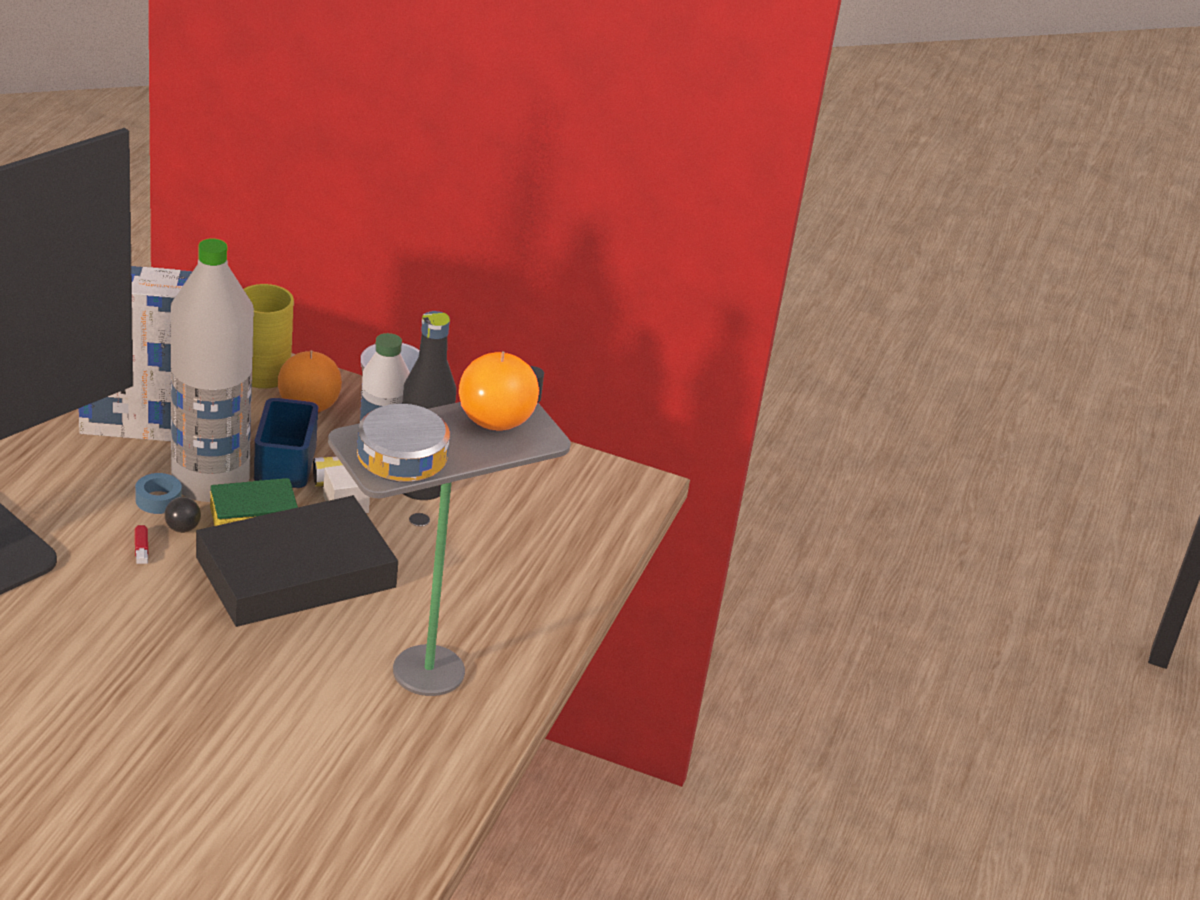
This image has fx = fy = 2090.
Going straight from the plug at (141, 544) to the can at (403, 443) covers 0.48 m.
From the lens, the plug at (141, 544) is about 2.27 m away.
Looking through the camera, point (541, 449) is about 2.01 m away.
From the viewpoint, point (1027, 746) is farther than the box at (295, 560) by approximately 1.11 m.
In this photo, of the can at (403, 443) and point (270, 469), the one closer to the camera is the can at (403, 443).
